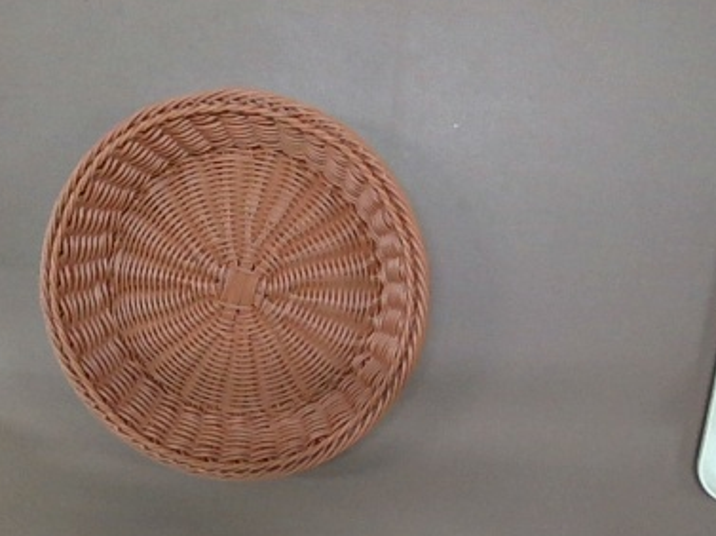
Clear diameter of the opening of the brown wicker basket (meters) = 0.28
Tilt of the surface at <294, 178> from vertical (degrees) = 89
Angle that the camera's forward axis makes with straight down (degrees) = 5
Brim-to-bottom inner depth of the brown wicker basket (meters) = 0.04
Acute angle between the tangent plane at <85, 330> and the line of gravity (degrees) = 32
